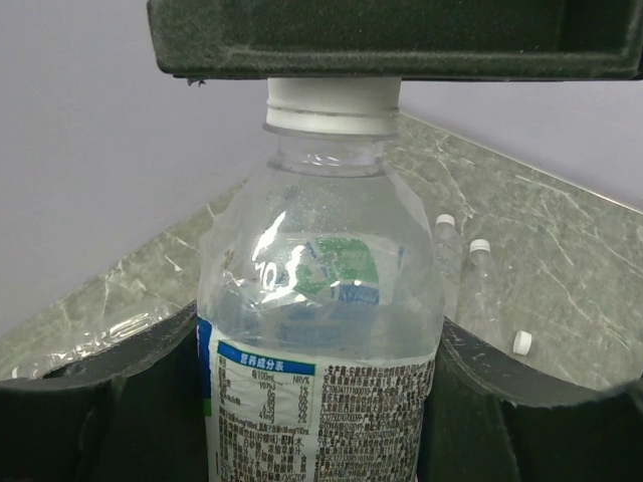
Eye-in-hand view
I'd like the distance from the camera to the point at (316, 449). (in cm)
Roughly 9.0 centimeters from the viewpoint.
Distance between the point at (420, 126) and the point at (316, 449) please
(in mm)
Roughly 937 millimeters in a straight line.
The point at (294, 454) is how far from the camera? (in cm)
Its depth is about 9.0 centimeters.
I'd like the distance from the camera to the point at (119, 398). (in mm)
Estimated at 66 millimeters.
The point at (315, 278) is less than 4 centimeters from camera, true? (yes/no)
no
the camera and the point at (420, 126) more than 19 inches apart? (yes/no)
yes
